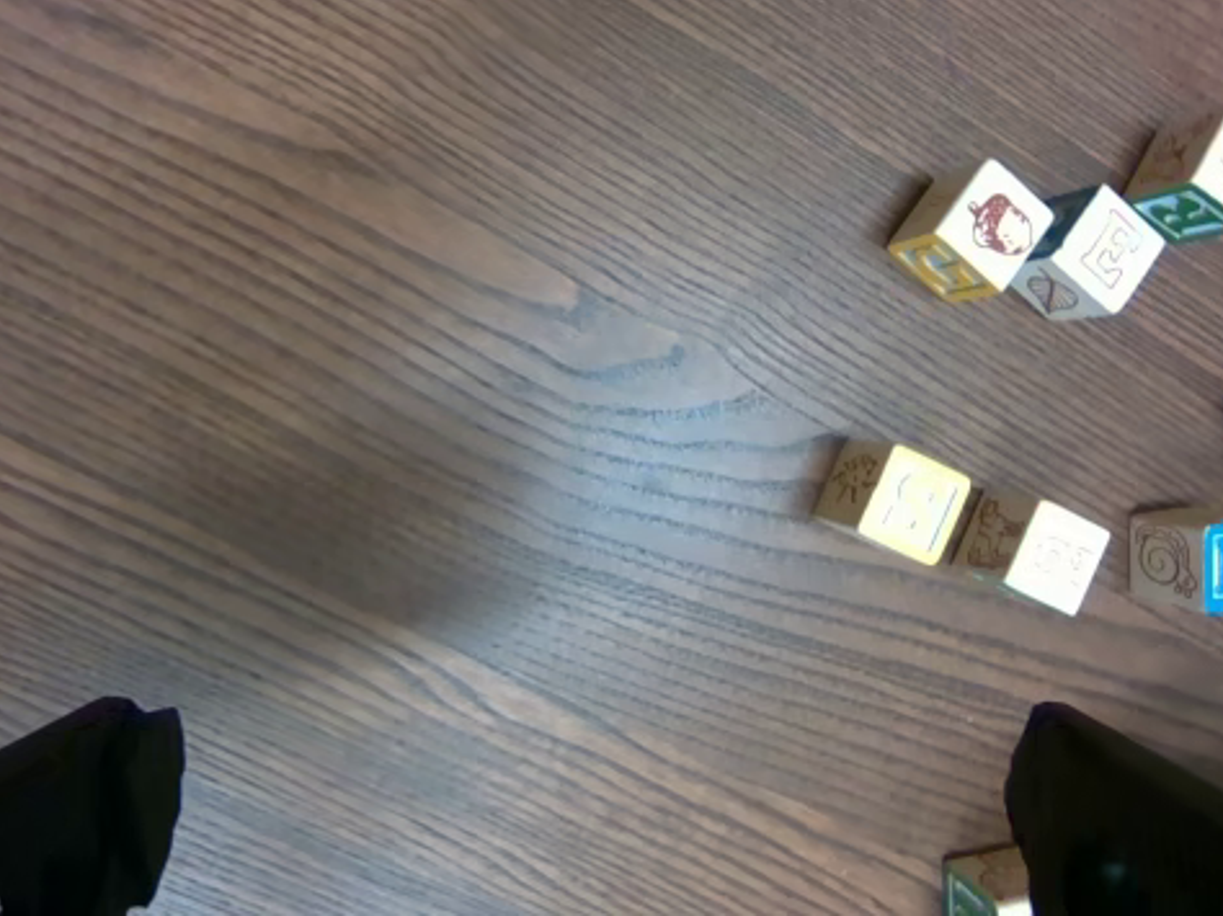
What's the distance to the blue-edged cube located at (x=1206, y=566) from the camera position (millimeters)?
~284 mm
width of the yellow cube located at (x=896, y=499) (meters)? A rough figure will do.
~0.04 m
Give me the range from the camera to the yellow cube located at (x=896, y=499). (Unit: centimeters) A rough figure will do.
~26 cm
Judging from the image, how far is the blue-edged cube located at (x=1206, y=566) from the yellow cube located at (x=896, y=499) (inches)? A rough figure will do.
~5 in
